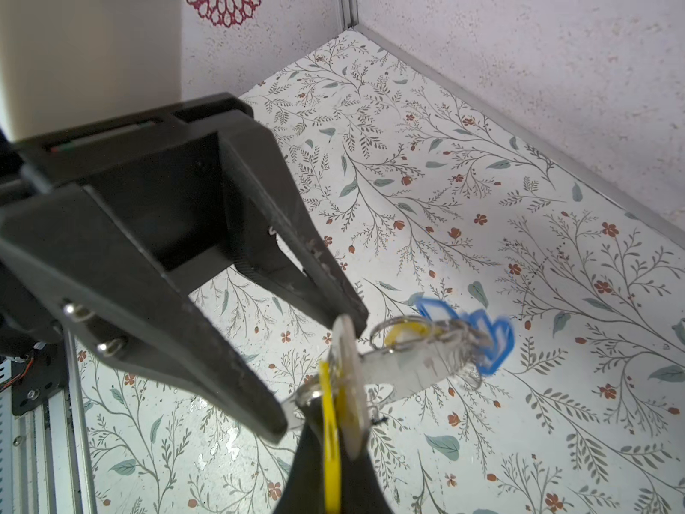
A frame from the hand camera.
Estimate the distance between the camera and the surface at 668,491. Tell me briefly. Answer: 26.4 cm or so.
Estimate the distance between the camera and the surface at 143,300. Tell me briefly. Answer: 7.3 cm or so.
Estimate the distance between the camera and the surface at 309,270. Tell me briefly. Answer: 9.9 cm or so.
Estimate the distance between the camera and the surface at 605,488. Tell me briefly. Answer: 27.0 cm or so.
Estimate the distance between the camera and the surface at 520,246. Tell me briefly. Answer: 37.2 cm or so.
Estimate the distance between the camera and the surface at 644,166. Tell me briefly. Answer: 37.4 cm or so.
